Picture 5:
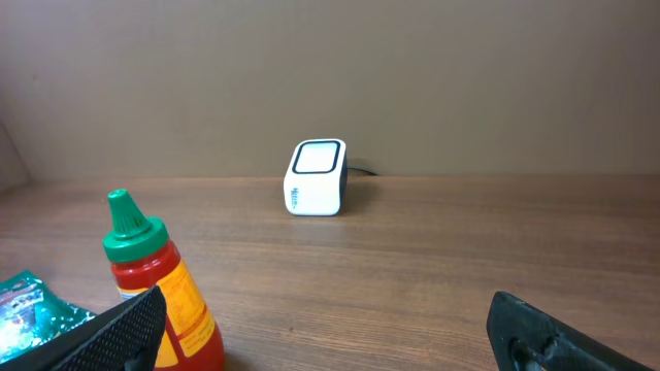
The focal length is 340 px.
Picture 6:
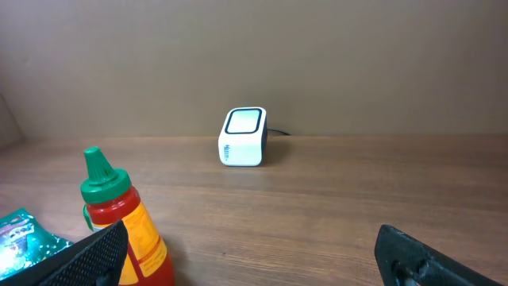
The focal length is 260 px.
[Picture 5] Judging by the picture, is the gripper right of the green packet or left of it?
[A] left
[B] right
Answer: [B]
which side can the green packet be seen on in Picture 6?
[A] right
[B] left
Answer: [B]
